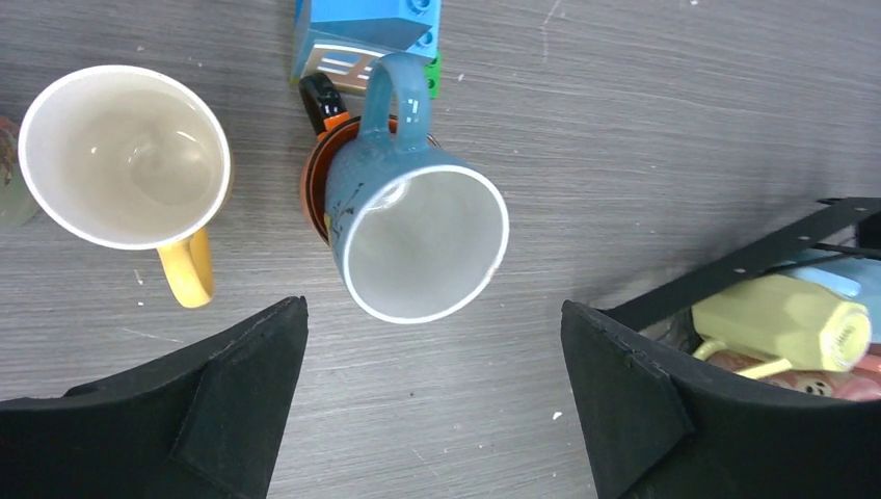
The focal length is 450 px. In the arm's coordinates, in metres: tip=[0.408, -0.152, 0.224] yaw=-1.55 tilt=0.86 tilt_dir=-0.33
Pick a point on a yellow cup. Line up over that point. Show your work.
Yellow cup: pixel (127, 156)
Going straight down, the gripper lands at: (378, 278)
Offset right in the picture ≈ -0.126 m
Offset up in the picture ≈ 0.066 m
Picture right, in the arm's axes = (cos(yaw), sin(yaw)) = (cos(-1.55), sin(-1.55)) = (0.021, -1.000)
Picture up, in the arm's axes = (-sin(yaw), cos(yaw)) = (1.000, 0.021)
Move = offset right × picture right + offset up × picture up = -0.126 × (0.021, -1.000) + 0.066 × (1.000, 0.021) = (0.063, 0.127) m
New position = tip + move = (0.408, -0.152) + (0.063, 0.127) = (0.471, -0.025) m
Distance to move = √(0.063² + 0.127²) = 0.142 m
Already lined up (within 0.02 m)? 0.142 ≥ 0.02, so no
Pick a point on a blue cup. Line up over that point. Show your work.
Blue cup: pixel (426, 241)
Going straight down, the gripper lands at: (378, 278)
Offset right in the picture ≈ 0.027 m
Offset up in the picture ≈ 0.016 m
Picture right, in the arm's axes = (cos(yaw), sin(yaw)) = (cos(-1.55), sin(-1.55)) = (0.021, -1.000)
Picture up, in the arm's axes = (-sin(yaw), cos(yaw)) = (1.000, 0.021)
Move = offset right × picture right + offset up × picture up = 0.027 × (0.021, -1.000) + 0.016 × (1.000, 0.021) = (0.017, -0.027) m
New position = tip + move = (0.408, -0.152) + (0.017, -0.027) = (0.425, -0.179) m
Distance to move = √(0.017² + (-0.027)²) = 0.032 m
Already lined up (within 0.02 m)? 0.032 ≥ 0.02, so no
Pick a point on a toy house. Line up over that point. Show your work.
Toy house: pixel (350, 31)
Going straight down, the gripper lands at: (378, 278)
Offset right in the picture ≈ -0.012 m
Offset up in the picture ≈ 0.114 m
Picture right, in the arm's axes = (cos(yaw), sin(yaw)) = (cos(-1.55), sin(-1.55)) = (0.021, -1.000)
Picture up, in the arm's axes = (-sin(yaw), cos(yaw)) = (1.000, 0.021)
Move = offset right × picture right + offset up × picture up = -0.012 × (0.021, -1.000) + 0.114 × (1.000, 0.021) = (0.114, 0.014) m
New position = tip + move = (0.408, -0.152) + (0.114, 0.014) = (0.522, -0.138) m
Distance to move = √(0.114² + 0.014²) = 0.115 m
Already lined up (within 0.02 m)? 0.115 ≥ 0.02, so no
